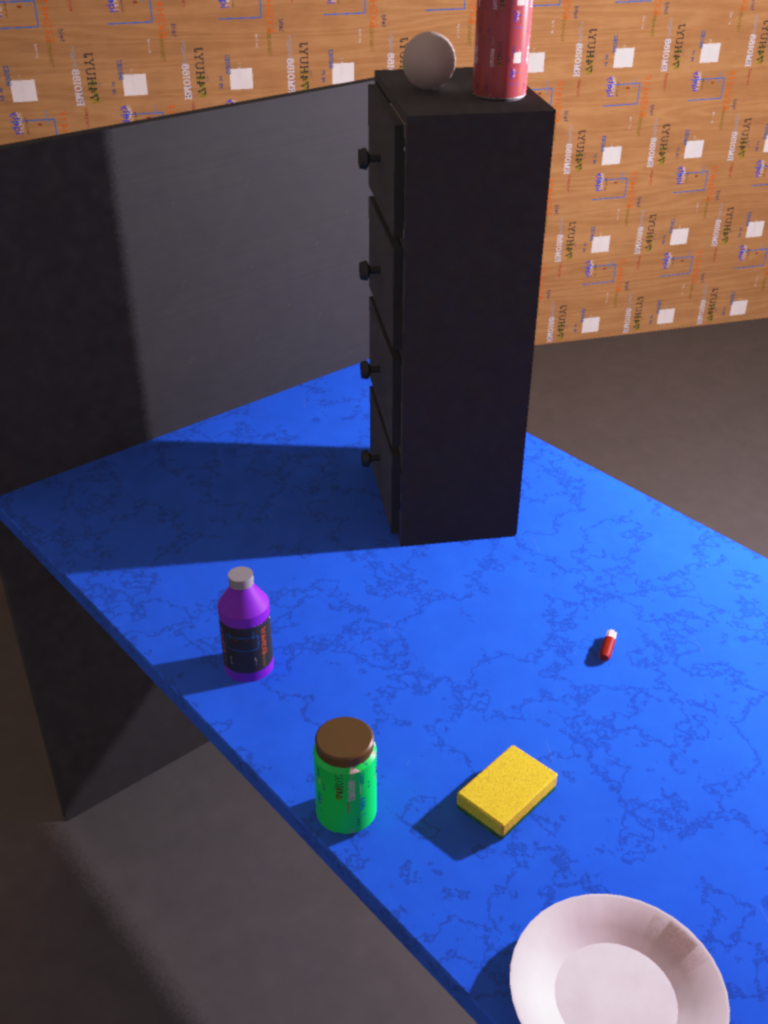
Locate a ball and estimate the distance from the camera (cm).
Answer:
(429, 60), 126.8 cm

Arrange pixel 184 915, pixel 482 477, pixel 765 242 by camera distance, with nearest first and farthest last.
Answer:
1. pixel 482 477
2. pixel 184 915
3. pixel 765 242

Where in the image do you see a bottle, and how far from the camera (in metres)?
(245,628), 1.264 metres

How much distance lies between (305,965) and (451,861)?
0.881 metres

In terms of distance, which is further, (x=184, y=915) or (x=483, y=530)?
(x=184, y=915)

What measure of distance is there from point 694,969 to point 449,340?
0.794m

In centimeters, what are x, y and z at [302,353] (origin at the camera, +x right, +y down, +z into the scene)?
(-15.3, -29.8, 195.1)

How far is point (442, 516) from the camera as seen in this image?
1.533m

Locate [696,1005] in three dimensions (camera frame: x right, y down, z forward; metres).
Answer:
(0.286, 0.452, 0.952)

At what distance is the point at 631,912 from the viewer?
102.4 cm

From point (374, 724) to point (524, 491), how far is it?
566 mm

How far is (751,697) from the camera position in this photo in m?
1.294

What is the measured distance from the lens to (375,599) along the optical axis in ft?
4.758

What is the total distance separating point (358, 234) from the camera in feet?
6.278

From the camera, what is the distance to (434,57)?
4.157 feet

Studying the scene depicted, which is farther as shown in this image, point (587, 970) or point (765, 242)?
point (765, 242)

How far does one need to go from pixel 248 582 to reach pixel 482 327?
45.6 cm

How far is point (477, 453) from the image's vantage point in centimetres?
148.0

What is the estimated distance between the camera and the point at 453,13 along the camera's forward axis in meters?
3.185
